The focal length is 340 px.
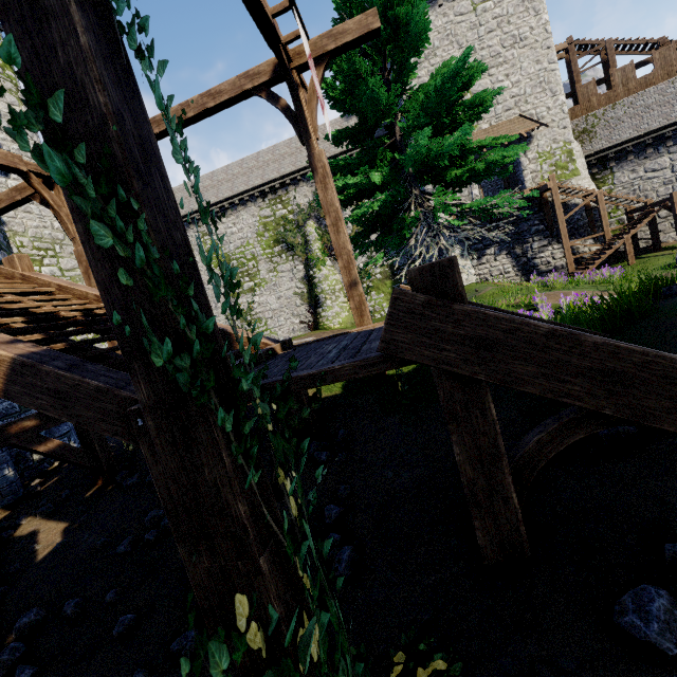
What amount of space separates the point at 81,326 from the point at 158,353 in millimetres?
5854

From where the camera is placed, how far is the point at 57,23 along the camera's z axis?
4.16 feet

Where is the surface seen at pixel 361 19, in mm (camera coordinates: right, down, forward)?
(413, -5786, 6141)

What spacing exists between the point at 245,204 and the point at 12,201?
2332cm

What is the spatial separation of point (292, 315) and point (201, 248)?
2947 centimetres

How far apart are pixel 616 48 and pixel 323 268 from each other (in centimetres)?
2556

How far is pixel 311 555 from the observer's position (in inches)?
156

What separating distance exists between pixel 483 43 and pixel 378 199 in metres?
23.1

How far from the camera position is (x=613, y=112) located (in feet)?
74.1

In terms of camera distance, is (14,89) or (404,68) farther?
(14,89)

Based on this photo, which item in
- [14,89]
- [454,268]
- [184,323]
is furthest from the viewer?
[14,89]

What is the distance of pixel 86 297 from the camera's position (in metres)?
6.67

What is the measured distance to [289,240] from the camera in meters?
29.3

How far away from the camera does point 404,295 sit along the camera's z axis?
255 cm

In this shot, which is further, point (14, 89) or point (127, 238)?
point (14, 89)

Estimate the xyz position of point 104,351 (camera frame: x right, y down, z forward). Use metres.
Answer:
(-3.09, 0.17, 4.46)

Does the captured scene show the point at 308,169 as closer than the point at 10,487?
No

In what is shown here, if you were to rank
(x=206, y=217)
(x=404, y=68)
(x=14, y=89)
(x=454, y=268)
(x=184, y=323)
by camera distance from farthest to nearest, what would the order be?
(x=14, y=89) > (x=404, y=68) > (x=454, y=268) > (x=206, y=217) > (x=184, y=323)

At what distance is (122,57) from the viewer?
4.72ft

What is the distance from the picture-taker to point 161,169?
1.50 m

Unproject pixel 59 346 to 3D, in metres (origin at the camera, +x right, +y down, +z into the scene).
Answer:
(-3.50, 0.10, 4.25)

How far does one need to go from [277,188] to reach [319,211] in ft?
14.0

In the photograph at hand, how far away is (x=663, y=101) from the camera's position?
21469 millimetres
